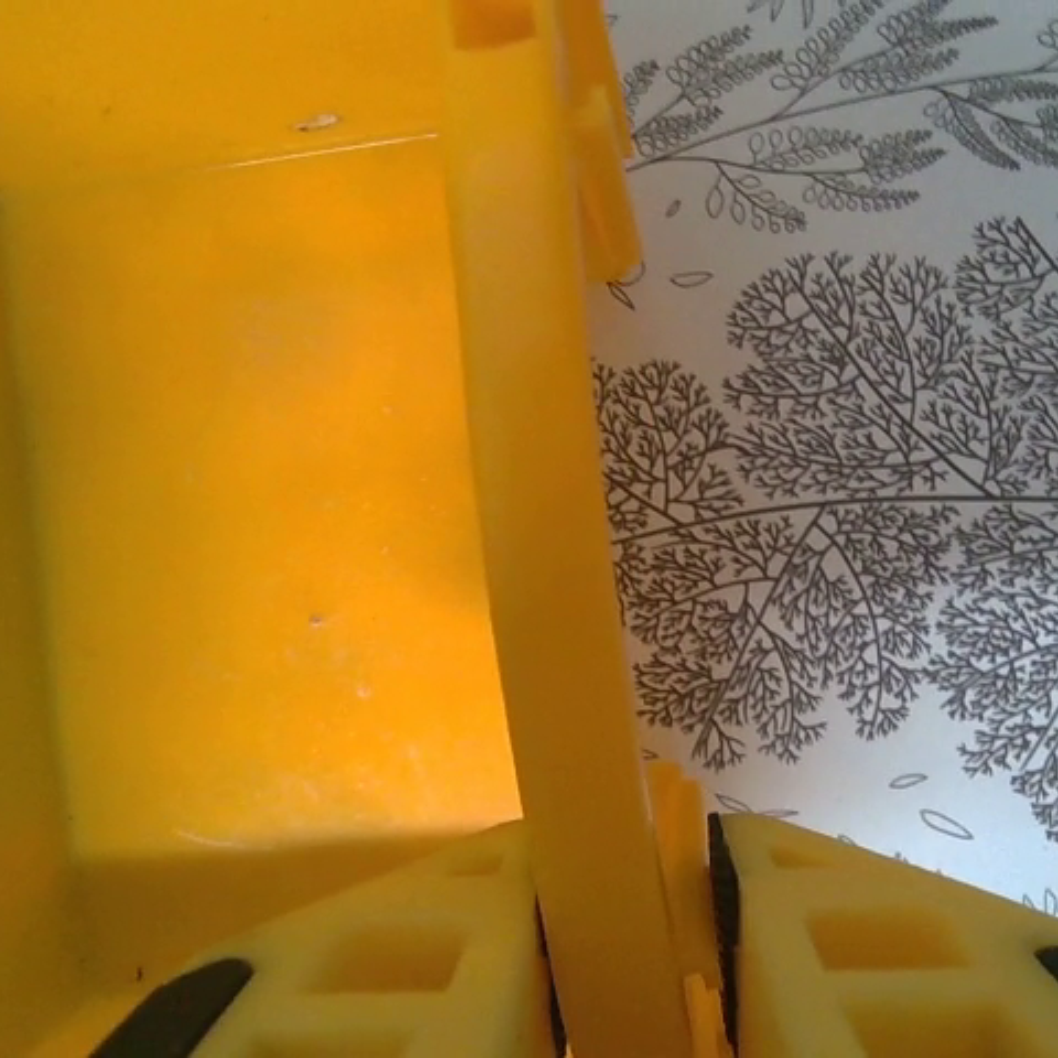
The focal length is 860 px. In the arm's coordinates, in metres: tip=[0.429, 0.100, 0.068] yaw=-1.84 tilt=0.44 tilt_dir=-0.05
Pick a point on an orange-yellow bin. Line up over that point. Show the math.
Orange-yellow bin: pixel (208, 682)
Spot straight below the gripper: (639, 856)
Gap right in the image ≈ -0.079 m
Gap up in the image ≈ 0.010 m
Image right, in the arm's axes = (cos(yaw), sin(yaw)) = (cos(-1.84), sin(-1.84)) = (-0.266, -0.964)
Image up, in the arm's axes = (-sin(yaw), cos(yaw)) = (0.964, -0.266)
Move = gap right × image right + gap up × image up = -0.079 × (-0.266, -0.964) + 0.010 × (0.964, -0.266) = (0.031, 0.073) m
Goal = tip + move = (0.429, 0.100) + (0.031, 0.073) = (0.460, 0.173) m
Length of the move = √(0.031² + 0.073²) = 0.079 m
Lined up before moving (within 0.02 m)? 0.079 ≥ 0.02, so no
